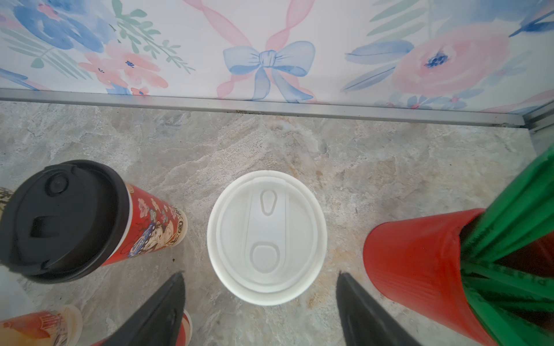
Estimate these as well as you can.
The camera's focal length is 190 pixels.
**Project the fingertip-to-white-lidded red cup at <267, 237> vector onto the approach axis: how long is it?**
Approx. 1.5 inches

